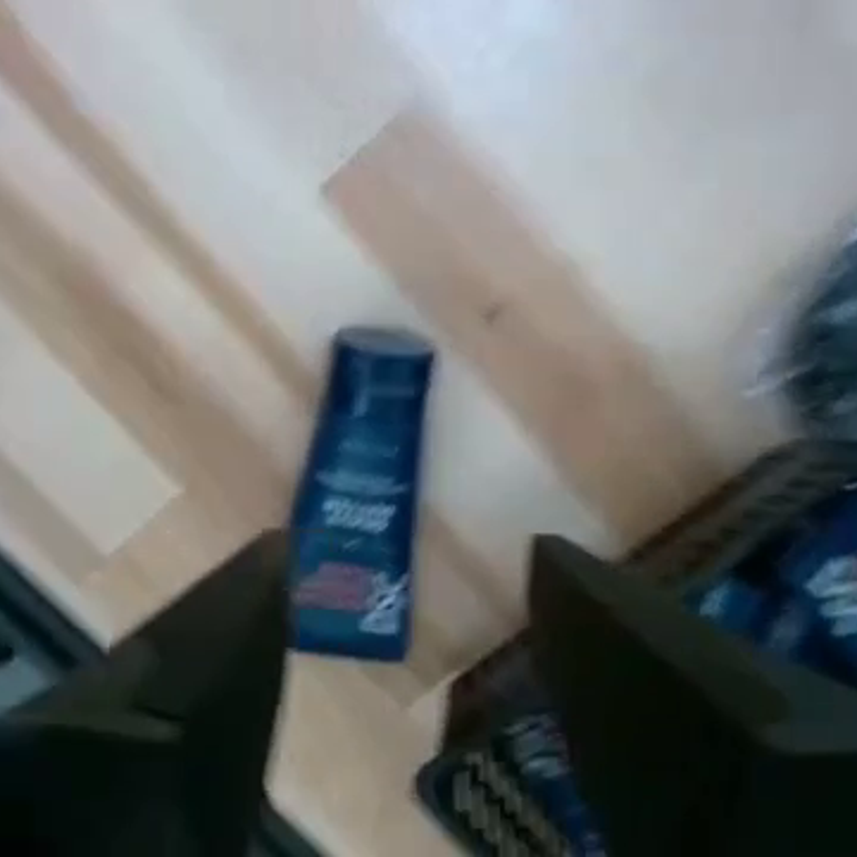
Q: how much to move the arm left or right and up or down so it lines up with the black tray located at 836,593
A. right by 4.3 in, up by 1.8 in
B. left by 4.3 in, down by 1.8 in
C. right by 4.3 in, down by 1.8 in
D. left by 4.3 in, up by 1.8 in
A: C
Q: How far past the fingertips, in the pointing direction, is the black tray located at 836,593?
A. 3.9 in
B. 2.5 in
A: B
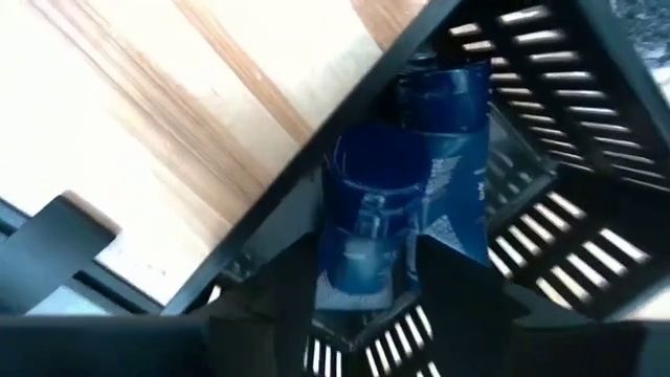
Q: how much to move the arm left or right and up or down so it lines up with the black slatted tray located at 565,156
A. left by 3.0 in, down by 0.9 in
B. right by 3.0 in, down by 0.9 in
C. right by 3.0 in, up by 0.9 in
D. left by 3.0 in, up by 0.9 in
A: C
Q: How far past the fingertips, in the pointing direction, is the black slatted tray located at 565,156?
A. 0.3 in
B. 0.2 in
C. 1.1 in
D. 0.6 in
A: C
